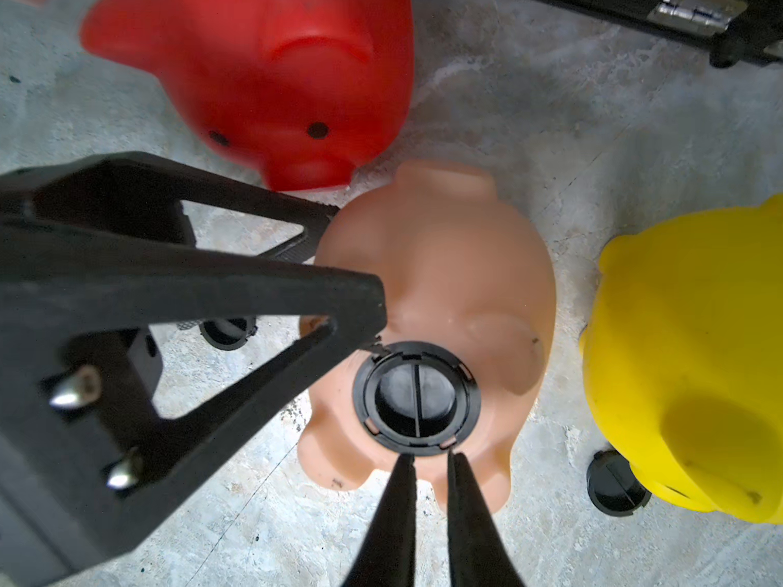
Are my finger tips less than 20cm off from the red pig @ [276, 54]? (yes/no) yes
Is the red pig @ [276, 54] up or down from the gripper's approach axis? up
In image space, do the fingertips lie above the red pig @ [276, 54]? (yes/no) no
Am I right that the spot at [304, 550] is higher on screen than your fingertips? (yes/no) no
